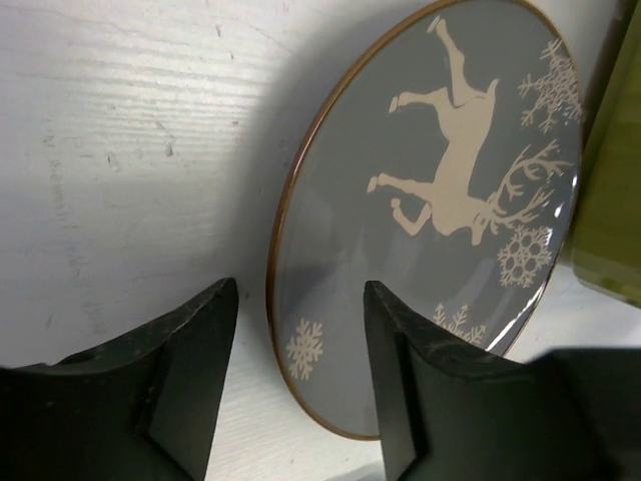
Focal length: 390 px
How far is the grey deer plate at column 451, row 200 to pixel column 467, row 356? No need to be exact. 140 millimetres
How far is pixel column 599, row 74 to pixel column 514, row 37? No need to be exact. 126 millimetres
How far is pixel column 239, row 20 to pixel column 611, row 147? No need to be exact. 235 millimetres
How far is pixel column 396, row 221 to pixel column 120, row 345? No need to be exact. 135 millimetres
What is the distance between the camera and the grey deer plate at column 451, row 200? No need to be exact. 203 millimetres
